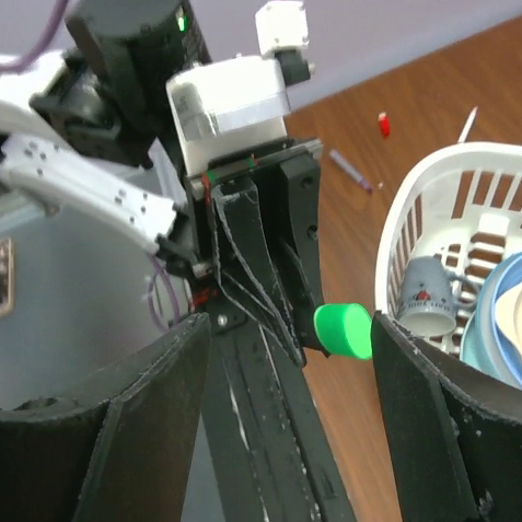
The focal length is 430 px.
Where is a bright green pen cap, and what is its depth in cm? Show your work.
Pixel: (341, 324)
Opposite edges: (342, 304), (342, 355)
Size in the image = 355 - 304 = 51 px
Real size ≈ 2.4 cm
Depth = focal length * real size / size in the image = 430 * 2.4 / 51 = 20.2 cm
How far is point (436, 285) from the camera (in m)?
0.518
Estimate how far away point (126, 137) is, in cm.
29.6
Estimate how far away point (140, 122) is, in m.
0.277
